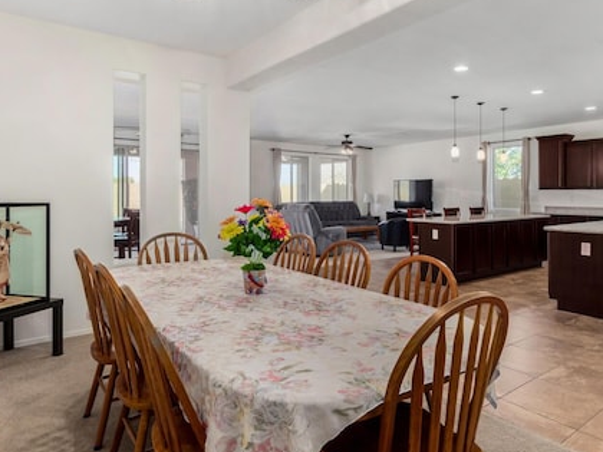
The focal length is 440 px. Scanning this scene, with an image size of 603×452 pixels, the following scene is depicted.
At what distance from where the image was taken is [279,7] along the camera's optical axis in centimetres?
323

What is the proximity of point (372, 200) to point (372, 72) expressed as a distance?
7.94 m

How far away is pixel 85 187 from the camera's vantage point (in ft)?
13.1

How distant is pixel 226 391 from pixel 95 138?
3444mm

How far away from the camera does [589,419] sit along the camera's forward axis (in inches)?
89.3

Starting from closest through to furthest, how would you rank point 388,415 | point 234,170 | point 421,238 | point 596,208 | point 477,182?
point 388,415, point 234,170, point 421,238, point 596,208, point 477,182

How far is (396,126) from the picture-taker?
8.91 meters

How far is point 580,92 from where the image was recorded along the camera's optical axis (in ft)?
17.9

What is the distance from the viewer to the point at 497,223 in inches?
241

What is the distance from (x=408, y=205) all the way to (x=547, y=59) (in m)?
7.13

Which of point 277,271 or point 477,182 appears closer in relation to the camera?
point 277,271

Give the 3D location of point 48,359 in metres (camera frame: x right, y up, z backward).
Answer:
(-1.82, -0.96, -3.53)

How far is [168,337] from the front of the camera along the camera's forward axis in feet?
5.29

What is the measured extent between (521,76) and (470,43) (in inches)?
56.6

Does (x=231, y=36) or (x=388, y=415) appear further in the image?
(x=231, y=36)

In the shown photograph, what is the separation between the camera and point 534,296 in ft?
16.2

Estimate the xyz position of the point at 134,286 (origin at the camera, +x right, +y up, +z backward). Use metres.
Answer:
(-0.86, -0.31, -2.46)

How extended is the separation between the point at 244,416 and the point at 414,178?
11001 millimetres

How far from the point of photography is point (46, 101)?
379cm

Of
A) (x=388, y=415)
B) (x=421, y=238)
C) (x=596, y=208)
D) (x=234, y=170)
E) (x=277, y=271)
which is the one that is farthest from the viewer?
(x=596, y=208)

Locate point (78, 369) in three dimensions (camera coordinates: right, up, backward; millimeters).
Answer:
(-1511, -974, -3315)

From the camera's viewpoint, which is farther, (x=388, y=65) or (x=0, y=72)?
(x=388, y=65)

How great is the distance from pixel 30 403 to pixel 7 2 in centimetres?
277
